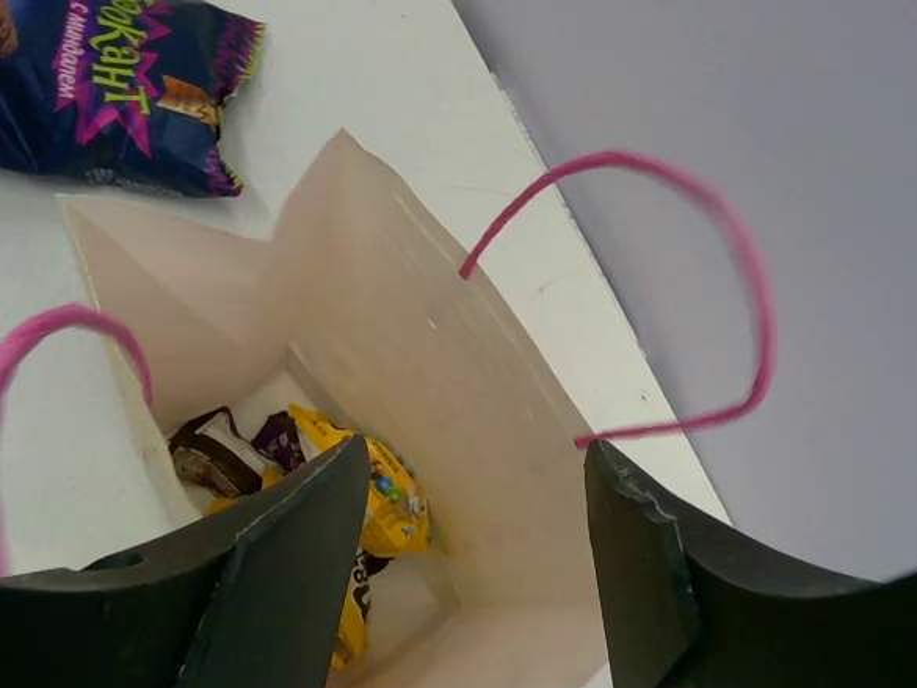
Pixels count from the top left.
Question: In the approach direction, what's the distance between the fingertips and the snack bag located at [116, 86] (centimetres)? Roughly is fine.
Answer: 31cm from the fingertips.

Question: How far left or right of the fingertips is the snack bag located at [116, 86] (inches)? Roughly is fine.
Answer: 9in to the left to line up with the snack bag located at [116, 86].

